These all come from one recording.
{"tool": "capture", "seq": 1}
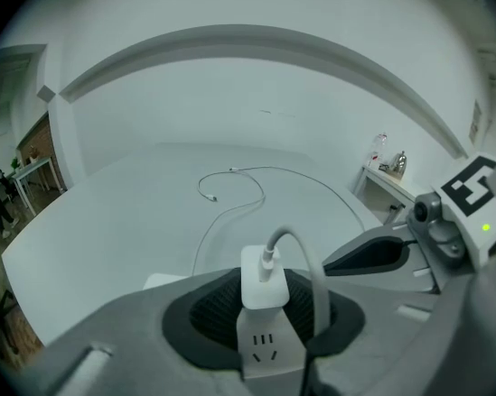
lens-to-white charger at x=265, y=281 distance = 9.0 cm
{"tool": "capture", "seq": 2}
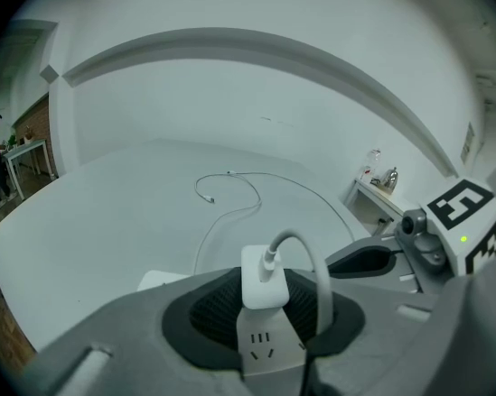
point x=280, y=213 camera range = 31.0 cm
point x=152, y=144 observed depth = 69.2 cm
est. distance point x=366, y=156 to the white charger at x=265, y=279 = 130.9 cm
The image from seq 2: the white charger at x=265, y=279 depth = 9.1 cm
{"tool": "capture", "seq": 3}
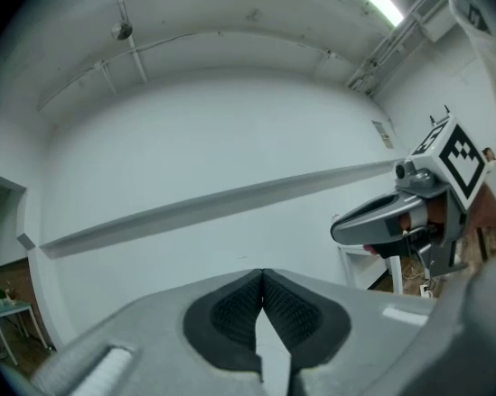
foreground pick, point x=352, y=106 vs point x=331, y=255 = point x=331, y=255
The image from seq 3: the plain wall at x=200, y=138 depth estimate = 106.2 cm
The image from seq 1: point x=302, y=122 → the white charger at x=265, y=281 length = 100.6 cm
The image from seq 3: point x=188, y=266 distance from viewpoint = 93.0 cm
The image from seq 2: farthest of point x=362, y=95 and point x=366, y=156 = point x=366, y=156
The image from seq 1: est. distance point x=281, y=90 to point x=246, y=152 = 50.0 cm
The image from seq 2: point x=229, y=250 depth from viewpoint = 19.9 cm
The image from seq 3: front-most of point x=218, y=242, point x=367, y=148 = point x=218, y=242
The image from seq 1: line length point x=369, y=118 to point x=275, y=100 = 72.0 cm
